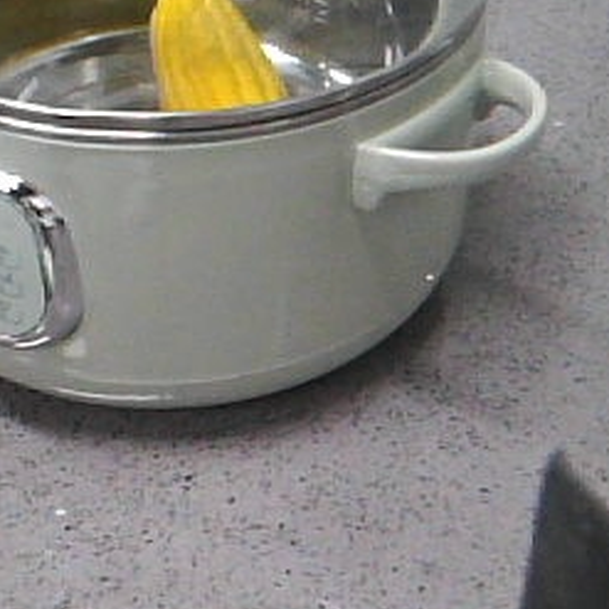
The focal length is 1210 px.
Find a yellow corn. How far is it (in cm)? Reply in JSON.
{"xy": [215, 48], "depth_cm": 47.0}
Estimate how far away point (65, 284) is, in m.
0.386
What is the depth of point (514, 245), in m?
0.526
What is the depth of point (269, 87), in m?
0.449
